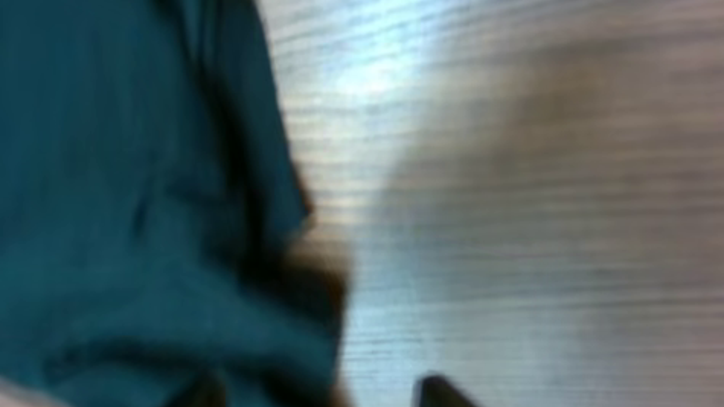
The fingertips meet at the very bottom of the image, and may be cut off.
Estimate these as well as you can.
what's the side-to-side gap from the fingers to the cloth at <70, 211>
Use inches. left by 3.6 in
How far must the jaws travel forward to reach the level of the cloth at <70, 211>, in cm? approximately 9.2 cm
